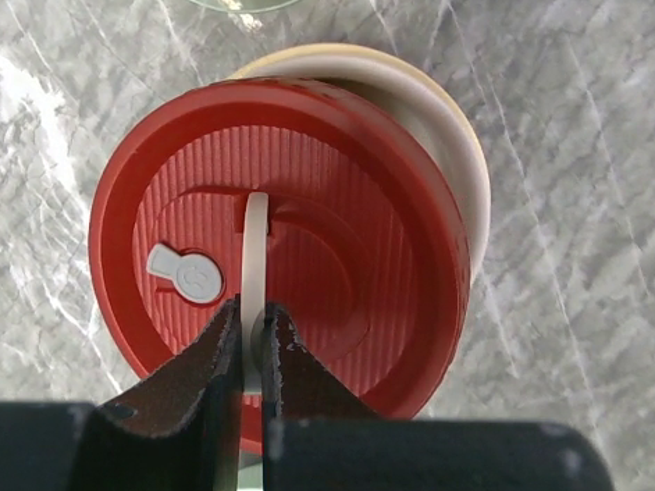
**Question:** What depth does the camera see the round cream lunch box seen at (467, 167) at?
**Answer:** Roughly 19.8 cm.

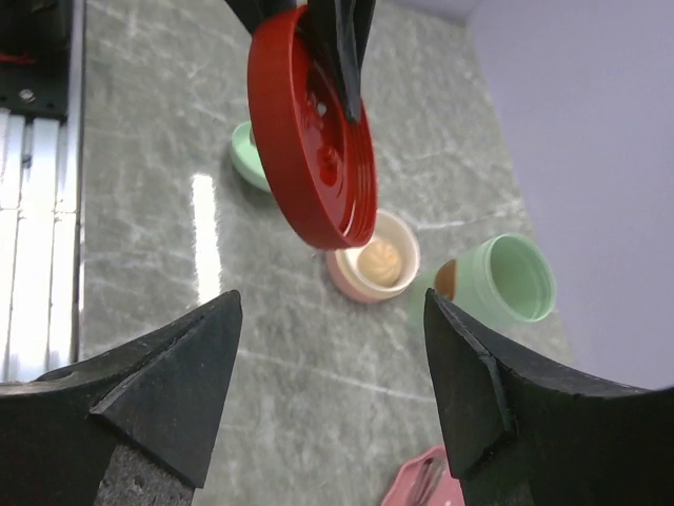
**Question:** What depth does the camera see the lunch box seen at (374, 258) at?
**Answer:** Roughly 52.1 cm.

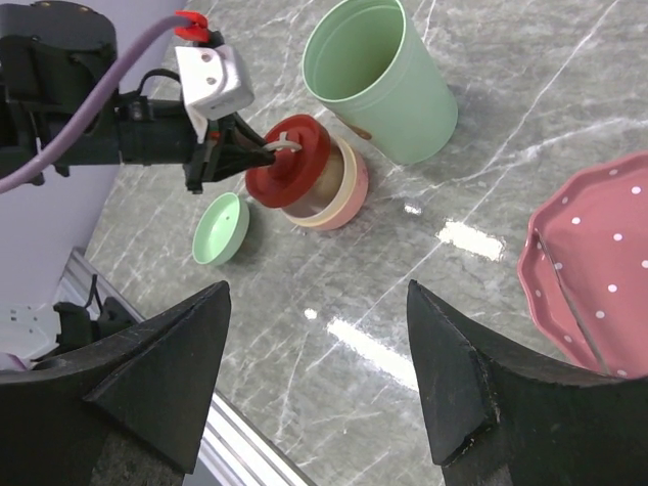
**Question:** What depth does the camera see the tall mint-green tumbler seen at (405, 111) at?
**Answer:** Roughly 37.2 cm.

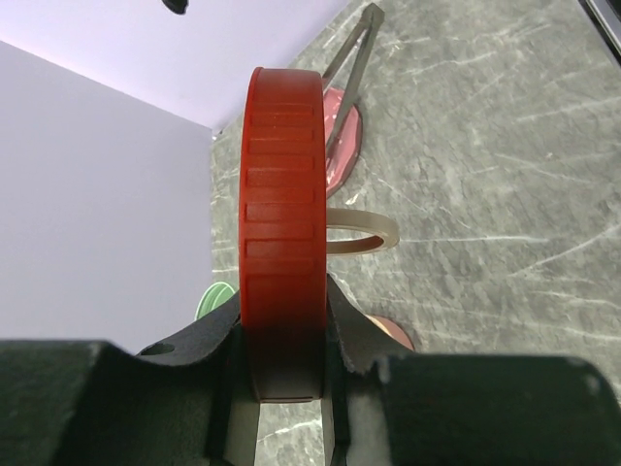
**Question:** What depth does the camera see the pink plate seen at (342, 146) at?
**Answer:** Roughly 57.0 cm.

